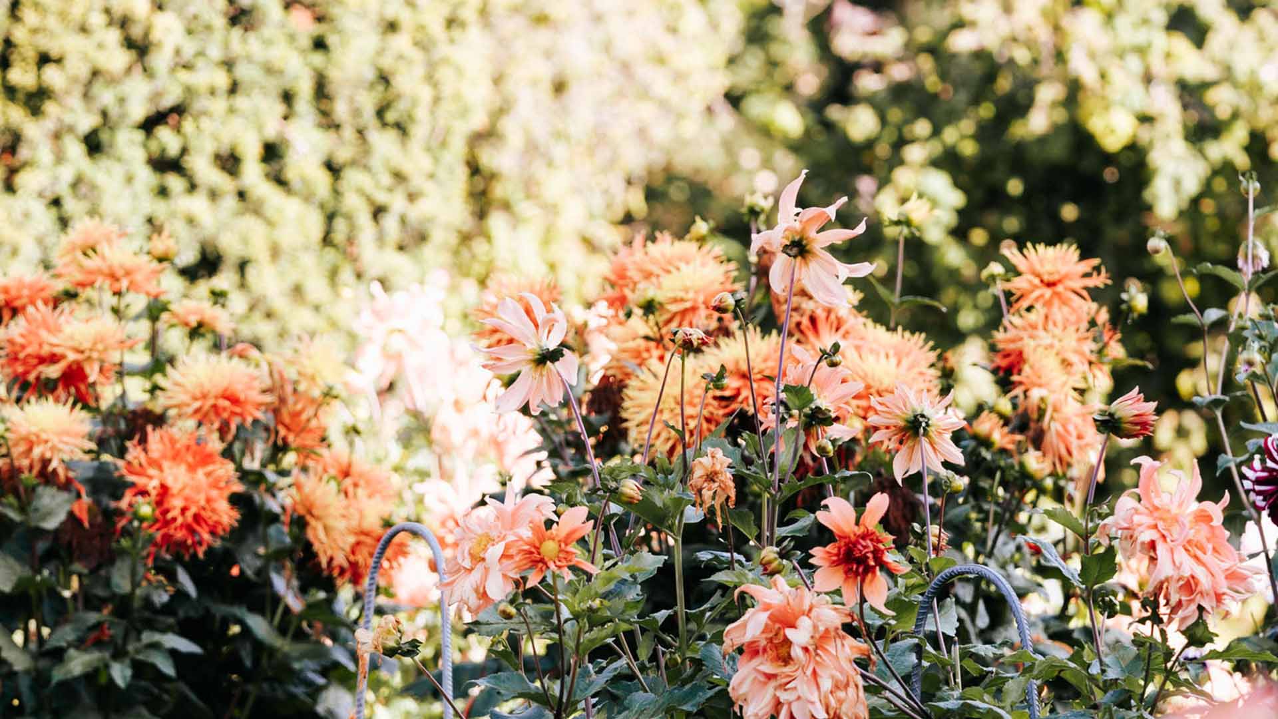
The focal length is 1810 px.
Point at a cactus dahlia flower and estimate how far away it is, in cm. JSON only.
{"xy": [1179, 546], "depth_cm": 156.0}
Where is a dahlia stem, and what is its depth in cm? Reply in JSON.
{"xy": [777, 397], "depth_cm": 170.3}
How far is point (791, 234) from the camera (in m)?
1.675
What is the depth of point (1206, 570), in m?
1.565
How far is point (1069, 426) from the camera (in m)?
2.219
